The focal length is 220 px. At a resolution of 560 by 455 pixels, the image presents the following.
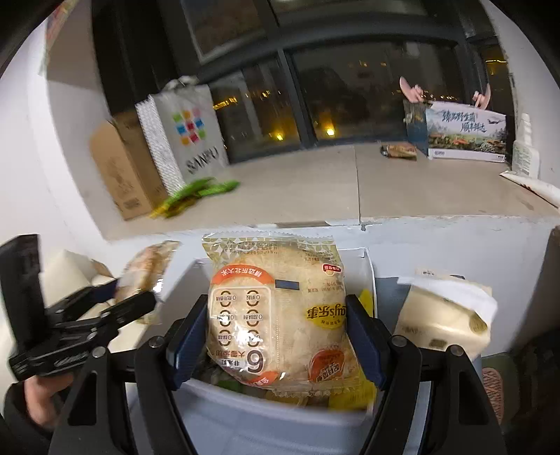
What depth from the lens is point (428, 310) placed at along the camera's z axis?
0.645ft

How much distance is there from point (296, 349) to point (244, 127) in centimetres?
91.3

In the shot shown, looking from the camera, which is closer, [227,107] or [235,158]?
[227,107]

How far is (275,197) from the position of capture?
45.3 centimetres

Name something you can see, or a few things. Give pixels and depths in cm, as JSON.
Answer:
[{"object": "tissue pack", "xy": [445, 315], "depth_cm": 18.0}, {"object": "box", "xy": [266, 424], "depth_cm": 20.5}]

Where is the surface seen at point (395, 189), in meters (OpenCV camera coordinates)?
(0.224, -0.099, 0.351)

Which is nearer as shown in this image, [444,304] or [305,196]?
[444,304]

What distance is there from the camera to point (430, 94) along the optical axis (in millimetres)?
464

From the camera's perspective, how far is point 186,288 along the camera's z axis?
32.9 cm

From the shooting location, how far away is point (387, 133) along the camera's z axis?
63.5 cm

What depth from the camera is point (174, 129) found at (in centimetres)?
62.0

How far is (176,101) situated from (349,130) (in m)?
0.645

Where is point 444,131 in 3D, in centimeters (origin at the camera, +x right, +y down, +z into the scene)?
(43.5, -28.7, 37.1)

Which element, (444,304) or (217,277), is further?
(444,304)

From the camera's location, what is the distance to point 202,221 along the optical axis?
461mm

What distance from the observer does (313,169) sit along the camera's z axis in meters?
0.544

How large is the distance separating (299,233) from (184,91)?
0.714 m

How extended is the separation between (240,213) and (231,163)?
0.575 meters
